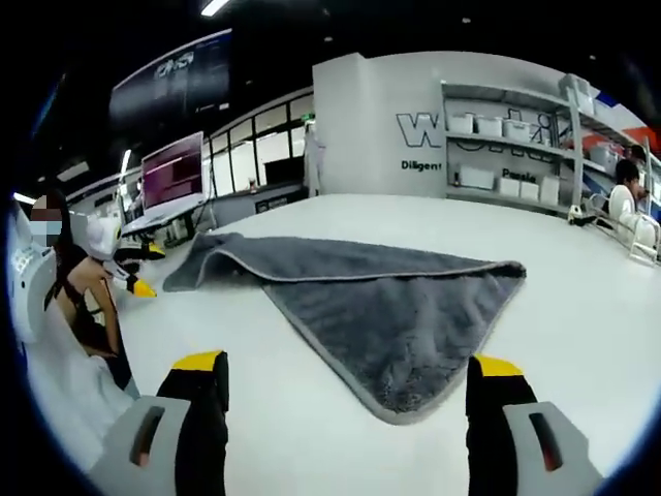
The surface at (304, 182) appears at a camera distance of 2.72 m.
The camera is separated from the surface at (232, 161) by 4.58 m.
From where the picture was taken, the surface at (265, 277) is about 0.33 m away.
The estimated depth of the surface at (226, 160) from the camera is 4.67 m.
